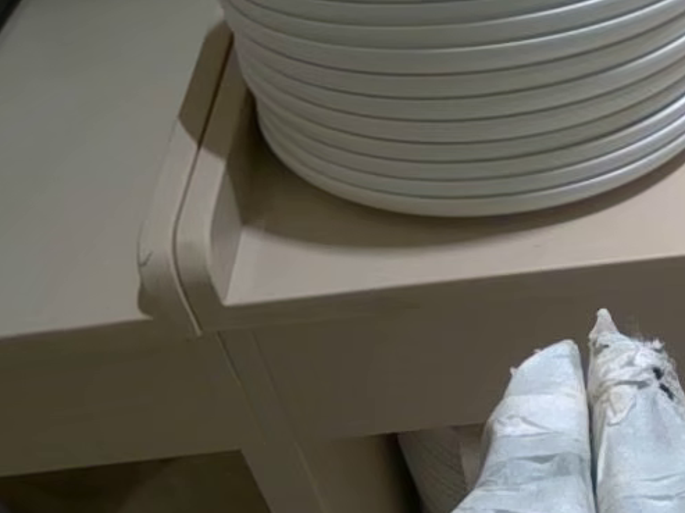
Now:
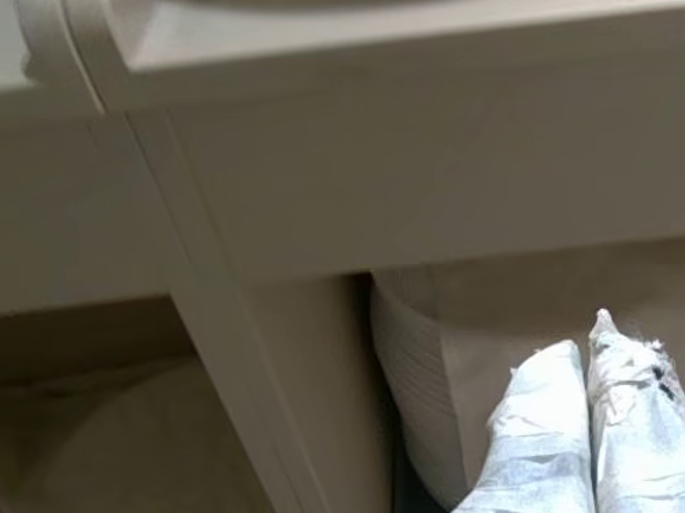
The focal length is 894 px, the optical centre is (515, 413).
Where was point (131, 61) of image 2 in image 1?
[226, 299]
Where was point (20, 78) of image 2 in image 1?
[136, 314]
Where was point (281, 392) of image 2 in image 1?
out of view
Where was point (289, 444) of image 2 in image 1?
out of view
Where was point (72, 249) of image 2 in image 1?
[165, 422]
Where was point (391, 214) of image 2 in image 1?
[429, 395]
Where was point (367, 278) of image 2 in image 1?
hidden
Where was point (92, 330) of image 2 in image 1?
hidden
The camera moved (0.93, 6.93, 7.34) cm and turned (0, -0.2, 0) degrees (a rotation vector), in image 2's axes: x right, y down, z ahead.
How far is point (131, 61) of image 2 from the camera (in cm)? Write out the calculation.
Match in image 1: (226, 299)
Lens distortion: small
Corrected for the turn = (226, 299) rotated by (0, 0.2, 0) degrees = (229, 299)
Shift in y = 299 − 61 = 238 px
Pixels from centre = 299 − 413 = -114 px
Depth = (focal length × move down − pixels from centre × move ahead) ÷ shift = (894 × 6.93 − (-114) × 7.34) ÷ 238 = (6195.42 − (-836.76)) ÷ 238 = 7032.18 ÷ 238 = 29.5 cm
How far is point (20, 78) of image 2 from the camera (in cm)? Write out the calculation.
Match in image 1: (136, 314)
Lens distortion: too large to triangulate
Depth by eye ≈ 29.2 cm
